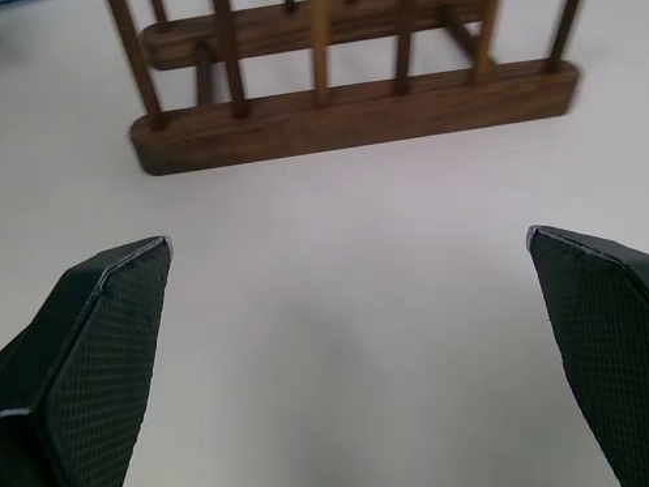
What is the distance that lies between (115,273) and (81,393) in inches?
0.71

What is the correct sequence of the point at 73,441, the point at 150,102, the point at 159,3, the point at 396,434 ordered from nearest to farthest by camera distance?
the point at 73,441, the point at 396,434, the point at 150,102, the point at 159,3

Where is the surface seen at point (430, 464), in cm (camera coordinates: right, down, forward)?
(2.8, 5.9, 14.2)

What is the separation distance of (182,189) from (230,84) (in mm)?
52

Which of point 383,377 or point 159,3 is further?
point 159,3

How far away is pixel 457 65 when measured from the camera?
0.285m

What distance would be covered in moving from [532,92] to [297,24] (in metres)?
0.143

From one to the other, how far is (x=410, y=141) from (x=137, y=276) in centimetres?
18.6

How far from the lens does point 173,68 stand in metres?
0.303

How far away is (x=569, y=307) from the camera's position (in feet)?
0.295

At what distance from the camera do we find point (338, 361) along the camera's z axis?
168 millimetres

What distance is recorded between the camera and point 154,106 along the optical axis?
0.218 metres

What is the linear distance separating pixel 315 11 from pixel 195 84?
0.115 metres

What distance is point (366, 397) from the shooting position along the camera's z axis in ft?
0.522

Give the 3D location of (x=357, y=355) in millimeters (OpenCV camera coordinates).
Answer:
(10, 36, 168)

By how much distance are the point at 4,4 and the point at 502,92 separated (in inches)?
14.65

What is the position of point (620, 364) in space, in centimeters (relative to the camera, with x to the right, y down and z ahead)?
(4.2, 1.7, 7.6)

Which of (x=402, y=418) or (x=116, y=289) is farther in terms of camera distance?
(x=402, y=418)

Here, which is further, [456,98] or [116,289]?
[456,98]

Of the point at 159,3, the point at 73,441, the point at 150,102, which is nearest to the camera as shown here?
the point at 73,441

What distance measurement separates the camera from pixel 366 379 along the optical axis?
0.163 m

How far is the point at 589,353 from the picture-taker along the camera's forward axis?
0.275ft

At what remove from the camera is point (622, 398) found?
0.076 metres
